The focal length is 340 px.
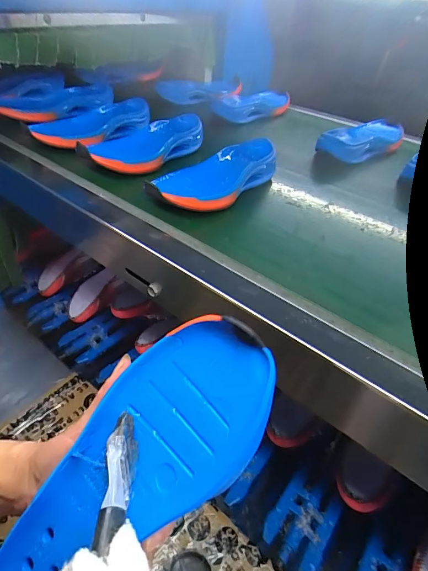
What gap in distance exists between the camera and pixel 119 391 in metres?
0.240

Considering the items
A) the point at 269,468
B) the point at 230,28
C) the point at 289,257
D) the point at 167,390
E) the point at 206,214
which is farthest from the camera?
the point at 230,28

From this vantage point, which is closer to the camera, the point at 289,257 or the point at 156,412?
the point at 156,412

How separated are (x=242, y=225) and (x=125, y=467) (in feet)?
1.026

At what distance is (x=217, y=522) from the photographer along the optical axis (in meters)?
0.513

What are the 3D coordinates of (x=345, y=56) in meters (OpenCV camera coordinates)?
(0.518, -0.902, 1.350)

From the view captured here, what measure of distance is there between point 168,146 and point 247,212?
0.195 m

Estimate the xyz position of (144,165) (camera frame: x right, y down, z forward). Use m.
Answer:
(-0.103, -0.177, 0.509)

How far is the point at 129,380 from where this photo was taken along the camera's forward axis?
0.788 feet

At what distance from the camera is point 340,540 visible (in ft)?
2.257

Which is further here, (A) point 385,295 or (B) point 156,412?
(A) point 385,295

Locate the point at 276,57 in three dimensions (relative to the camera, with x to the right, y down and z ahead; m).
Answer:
(0.220, -0.803, 1.207)

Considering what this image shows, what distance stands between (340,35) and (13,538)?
1.597 meters

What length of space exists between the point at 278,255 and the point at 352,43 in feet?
4.387

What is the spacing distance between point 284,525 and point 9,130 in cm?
82.5

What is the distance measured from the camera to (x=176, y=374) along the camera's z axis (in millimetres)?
229

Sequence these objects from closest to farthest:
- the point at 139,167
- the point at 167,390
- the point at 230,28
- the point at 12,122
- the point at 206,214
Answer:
1. the point at 167,390
2. the point at 206,214
3. the point at 139,167
4. the point at 12,122
5. the point at 230,28

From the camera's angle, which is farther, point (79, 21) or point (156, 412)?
point (79, 21)

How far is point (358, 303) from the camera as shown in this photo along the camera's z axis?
13.87 inches

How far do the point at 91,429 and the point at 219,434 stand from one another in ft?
0.304

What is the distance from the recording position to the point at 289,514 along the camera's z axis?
561 mm

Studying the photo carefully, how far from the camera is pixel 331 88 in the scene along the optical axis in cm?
153.2

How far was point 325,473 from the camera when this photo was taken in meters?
0.607
